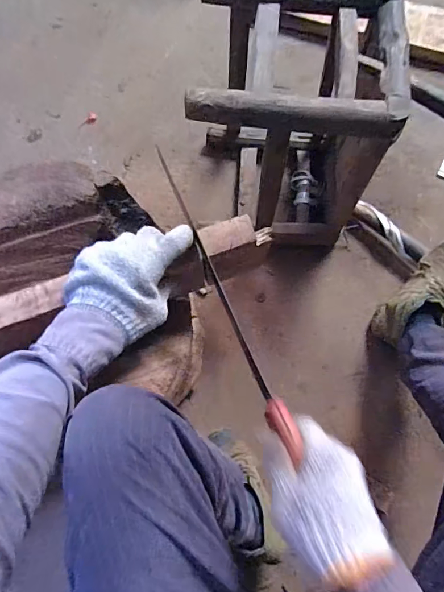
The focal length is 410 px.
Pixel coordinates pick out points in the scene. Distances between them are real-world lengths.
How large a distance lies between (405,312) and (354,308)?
139 millimetres

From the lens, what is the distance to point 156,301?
44.8 cm

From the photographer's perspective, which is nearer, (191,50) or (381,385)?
(381,385)

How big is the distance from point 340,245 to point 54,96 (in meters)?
0.76

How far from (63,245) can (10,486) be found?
0.32m

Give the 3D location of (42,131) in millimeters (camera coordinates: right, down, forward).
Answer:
(-414, -378, 977)

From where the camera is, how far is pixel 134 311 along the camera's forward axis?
0.43 metres

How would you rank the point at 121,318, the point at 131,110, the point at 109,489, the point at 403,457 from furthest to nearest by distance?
the point at 131,110 > the point at 403,457 > the point at 121,318 > the point at 109,489

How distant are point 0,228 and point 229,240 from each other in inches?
11.02

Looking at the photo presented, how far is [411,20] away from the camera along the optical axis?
3.412 ft

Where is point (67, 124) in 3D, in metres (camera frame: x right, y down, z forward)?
(-0.359, -0.397, 0.985)

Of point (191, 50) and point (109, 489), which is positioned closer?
point (109, 489)

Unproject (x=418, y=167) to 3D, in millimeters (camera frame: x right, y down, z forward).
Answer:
(461, -299, 973)

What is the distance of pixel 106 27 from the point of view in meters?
1.07

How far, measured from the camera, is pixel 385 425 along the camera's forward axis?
822mm

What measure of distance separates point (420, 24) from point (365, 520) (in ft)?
3.86

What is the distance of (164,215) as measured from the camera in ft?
3.04

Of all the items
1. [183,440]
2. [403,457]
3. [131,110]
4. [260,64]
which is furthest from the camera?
[131,110]

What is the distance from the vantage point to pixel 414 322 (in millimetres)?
730

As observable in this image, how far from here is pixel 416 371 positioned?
64.3cm

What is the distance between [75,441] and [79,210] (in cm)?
29.6

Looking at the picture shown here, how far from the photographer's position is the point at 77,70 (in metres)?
1.03

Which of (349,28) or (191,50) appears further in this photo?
(191,50)
